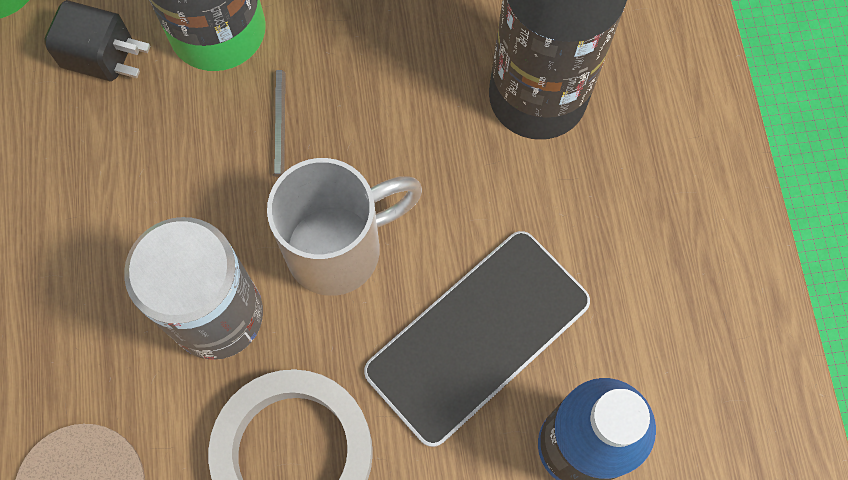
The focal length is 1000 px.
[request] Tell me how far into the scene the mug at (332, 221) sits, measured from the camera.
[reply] The camera is separated from the mug at (332, 221) by 72.5 centimetres.
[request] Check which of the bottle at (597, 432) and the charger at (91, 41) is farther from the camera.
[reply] Of the two, the bottle at (597, 432) and the charger at (91, 41), the farther is the charger.
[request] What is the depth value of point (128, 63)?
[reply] From where the picture was taken, point (128, 63) is about 76.7 centimetres away.
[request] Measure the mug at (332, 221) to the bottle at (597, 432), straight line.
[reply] The mug at (332, 221) and the bottle at (597, 432) are 27.0 centimetres apart.
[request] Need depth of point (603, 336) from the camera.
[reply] Point (603, 336) appears at a camera distance of 70.4 centimetres.
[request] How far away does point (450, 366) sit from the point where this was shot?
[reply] The distance from the camera to point (450, 366) is 68.9 centimetres.
